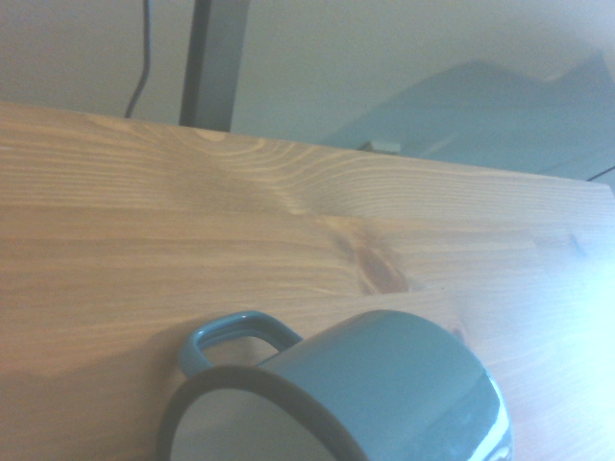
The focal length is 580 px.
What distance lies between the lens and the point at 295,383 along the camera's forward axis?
14.6 centimetres

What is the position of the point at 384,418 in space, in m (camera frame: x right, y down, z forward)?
(0.020, 0.046, 0.148)

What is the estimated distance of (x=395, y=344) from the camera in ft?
0.586

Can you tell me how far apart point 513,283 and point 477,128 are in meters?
0.645

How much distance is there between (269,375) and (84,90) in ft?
1.859

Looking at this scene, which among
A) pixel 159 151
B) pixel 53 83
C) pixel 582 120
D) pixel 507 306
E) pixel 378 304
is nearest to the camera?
pixel 159 151

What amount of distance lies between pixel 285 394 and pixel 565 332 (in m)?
0.300

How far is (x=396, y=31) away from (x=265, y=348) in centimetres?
55.4

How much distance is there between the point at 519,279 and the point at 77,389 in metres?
0.285

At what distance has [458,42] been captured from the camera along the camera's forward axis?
0.743m

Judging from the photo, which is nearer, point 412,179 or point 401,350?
point 401,350

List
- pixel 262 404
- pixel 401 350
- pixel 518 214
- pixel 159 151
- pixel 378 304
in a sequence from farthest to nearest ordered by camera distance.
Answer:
pixel 518 214 > pixel 378 304 > pixel 159 151 > pixel 401 350 > pixel 262 404

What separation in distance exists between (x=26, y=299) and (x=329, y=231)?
144mm

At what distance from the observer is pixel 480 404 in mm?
174

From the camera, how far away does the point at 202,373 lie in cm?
16.2

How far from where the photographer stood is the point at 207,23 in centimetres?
31.2

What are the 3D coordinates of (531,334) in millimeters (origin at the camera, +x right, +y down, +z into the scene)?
(139, 60, 360)

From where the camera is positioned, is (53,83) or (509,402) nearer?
(509,402)

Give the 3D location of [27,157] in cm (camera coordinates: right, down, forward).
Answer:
(-9.8, -2.8, 20.7)

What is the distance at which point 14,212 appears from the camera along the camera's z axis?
197mm

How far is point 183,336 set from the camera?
0.707 feet

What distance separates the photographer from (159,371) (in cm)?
20.5

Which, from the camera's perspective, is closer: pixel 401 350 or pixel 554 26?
pixel 401 350
